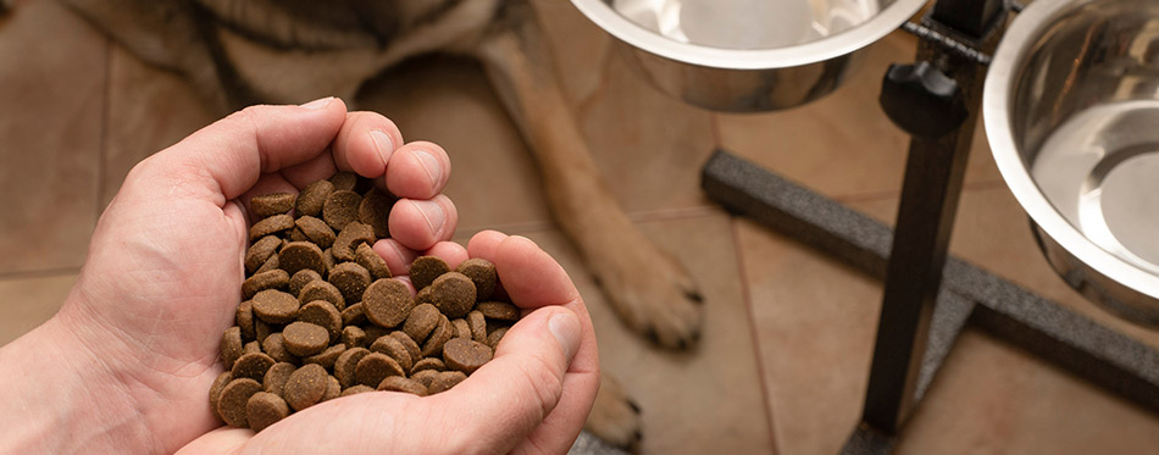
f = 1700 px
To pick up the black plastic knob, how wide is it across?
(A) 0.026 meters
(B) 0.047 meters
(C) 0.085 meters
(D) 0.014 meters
B
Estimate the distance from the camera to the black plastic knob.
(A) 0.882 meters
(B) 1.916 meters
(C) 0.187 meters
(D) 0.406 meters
A
